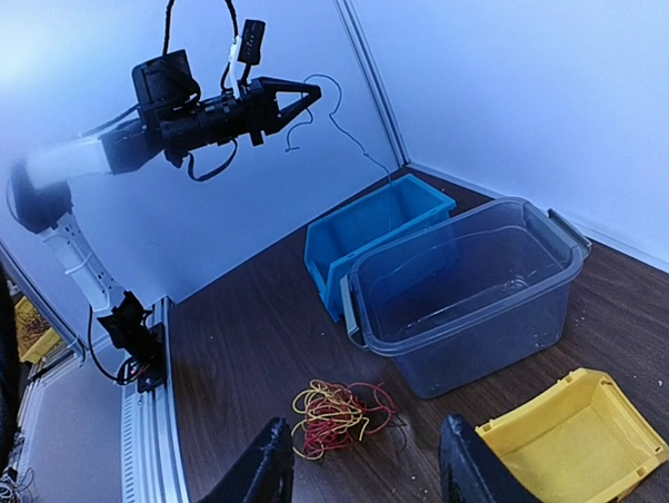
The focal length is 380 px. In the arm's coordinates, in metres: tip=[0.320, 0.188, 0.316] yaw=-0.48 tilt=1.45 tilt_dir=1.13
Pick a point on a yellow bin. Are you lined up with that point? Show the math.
Yellow bin: pixel (576, 444)
Going straight down, the gripper lands: below the picture
Gap right in the picture ≈ 0.124 m
Gap up in the picture ≈ 0.095 m
Picture right, in the arm's axes = (cos(yaw), sin(yaw)) = (cos(-0.48), sin(-0.48)) = (0.887, -0.462)
Picture up, in the arm's axes = (-sin(yaw), cos(yaw)) = (0.462, 0.887)
Move = gap right × picture right + gap up × picture up = 0.124 × (0.887, -0.462) + 0.095 × (0.462, 0.887) = (0.154, 0.027) m
New position = tip + move = (0.320, 0.188) + (0.154, 0.027) = (0.474, 0.215) m
Length of the move = √(0.154² + 0.027²) = 0.156 m
Lined up (within 0.02 m)? 0.156 ≥ 0.02, so no
